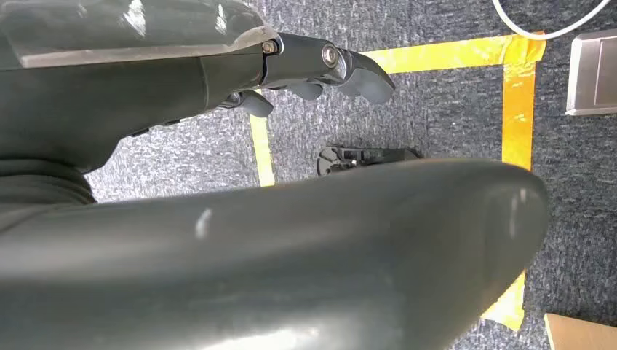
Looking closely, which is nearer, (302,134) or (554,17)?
(554,17)

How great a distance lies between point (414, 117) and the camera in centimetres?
60.2

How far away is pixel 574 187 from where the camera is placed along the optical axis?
0.525m

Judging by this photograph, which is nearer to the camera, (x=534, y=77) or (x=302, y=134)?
(x=534, y=77)

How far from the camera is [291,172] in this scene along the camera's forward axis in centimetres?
76.4

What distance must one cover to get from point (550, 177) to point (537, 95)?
0.143 meters

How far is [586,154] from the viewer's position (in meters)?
0.505

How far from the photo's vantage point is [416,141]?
61.4 centimetres

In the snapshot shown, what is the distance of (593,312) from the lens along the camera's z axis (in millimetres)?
572

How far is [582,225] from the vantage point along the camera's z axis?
0.537 m

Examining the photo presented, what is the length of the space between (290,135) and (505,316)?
59.3cm

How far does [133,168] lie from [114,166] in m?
0.100

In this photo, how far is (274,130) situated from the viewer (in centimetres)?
74.9

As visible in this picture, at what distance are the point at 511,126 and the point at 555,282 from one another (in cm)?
30.8

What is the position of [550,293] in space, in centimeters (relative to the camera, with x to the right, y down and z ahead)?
(45.9, 22.0, 59.1)

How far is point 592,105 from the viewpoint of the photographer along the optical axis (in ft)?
1.573

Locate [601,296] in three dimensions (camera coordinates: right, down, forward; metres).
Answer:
(0.523, 0.212, 0.558)

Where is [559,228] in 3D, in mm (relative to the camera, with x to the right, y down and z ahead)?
(446, 90, 553)

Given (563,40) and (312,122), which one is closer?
(563,40)

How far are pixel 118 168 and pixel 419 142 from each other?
975mm

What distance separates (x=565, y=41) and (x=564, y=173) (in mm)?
210
